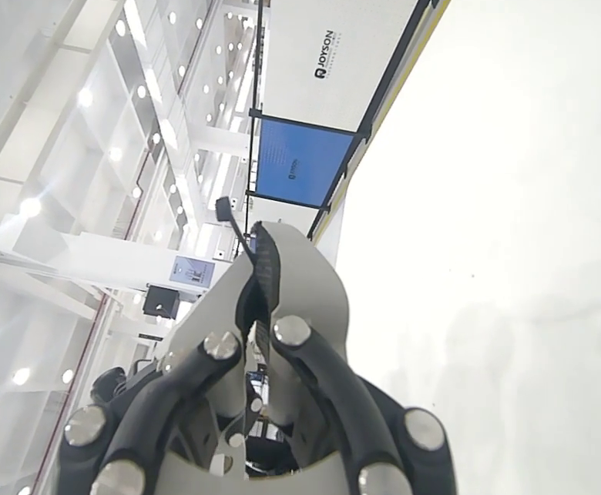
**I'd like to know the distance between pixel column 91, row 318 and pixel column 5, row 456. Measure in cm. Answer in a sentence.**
The segment joining pixel column 91, row 318 and pixel column 5, row 456 has a length of 254.8 centimeters.

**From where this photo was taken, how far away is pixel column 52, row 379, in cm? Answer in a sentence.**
The distance between the lens and pixel column 52, row 379 is 588.2 centimeters.

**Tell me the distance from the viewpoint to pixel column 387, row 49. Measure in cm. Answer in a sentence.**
The camera sees pixel column 387, row 49 at a depth of 236.9 centimeters.

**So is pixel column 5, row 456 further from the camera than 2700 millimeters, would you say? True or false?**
true

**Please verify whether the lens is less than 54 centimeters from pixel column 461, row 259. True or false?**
true

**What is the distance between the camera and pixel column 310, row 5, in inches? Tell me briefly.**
Pixel column 310, row 5 sits 85.6 inches from the camera.

